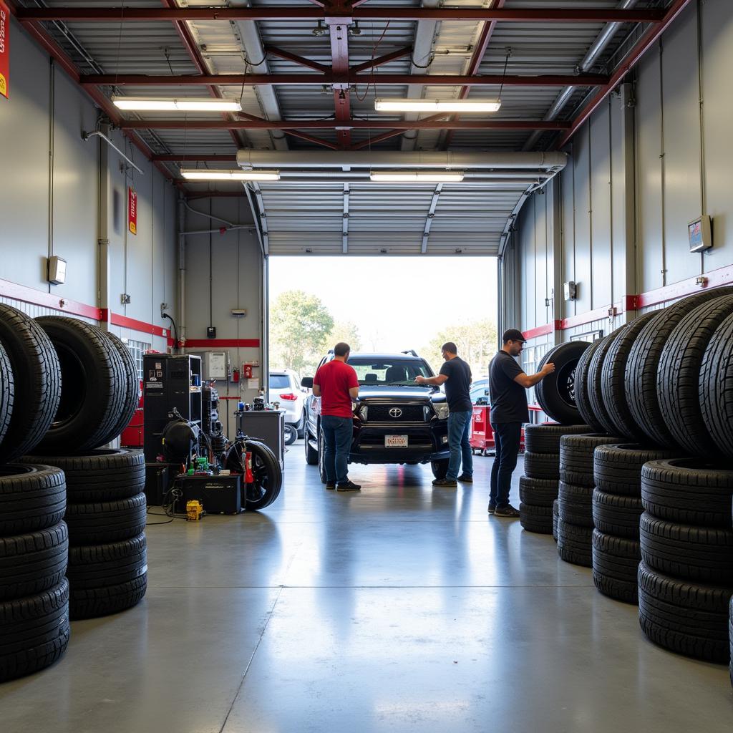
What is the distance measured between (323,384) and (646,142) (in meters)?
5.42

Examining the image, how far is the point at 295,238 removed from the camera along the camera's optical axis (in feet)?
53.4

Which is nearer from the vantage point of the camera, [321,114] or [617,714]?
[617,714]

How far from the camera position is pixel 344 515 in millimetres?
6660

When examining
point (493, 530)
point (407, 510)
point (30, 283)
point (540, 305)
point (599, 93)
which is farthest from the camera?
point (540, 305)

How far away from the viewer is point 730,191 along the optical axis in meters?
7.22

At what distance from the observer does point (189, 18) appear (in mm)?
8234

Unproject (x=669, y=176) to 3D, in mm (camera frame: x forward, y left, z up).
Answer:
(8734, -3722, 2333)

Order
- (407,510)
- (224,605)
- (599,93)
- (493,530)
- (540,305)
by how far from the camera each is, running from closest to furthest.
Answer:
(224,605)
(493,530)
(407,510)
(599,93)
(540,305)

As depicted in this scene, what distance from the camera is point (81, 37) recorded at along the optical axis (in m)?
9.55

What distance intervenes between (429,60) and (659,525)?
8234mm

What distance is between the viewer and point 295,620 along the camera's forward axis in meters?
3.57

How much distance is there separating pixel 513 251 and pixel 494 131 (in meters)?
4.00

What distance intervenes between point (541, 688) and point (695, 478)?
113 cm

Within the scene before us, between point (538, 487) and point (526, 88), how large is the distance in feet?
25.0

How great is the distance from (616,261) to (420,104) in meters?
3.76

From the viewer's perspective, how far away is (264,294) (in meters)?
16.5

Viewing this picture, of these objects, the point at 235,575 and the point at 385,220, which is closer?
the point at 235,575

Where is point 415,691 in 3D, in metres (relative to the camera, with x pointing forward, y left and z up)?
(2.71, -0.19, -1.24)

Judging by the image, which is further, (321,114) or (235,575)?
(321,114)

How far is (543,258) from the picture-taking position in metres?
14.1

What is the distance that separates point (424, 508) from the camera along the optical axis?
711cm

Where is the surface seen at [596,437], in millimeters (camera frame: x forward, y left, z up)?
(4801, -1553, -476)
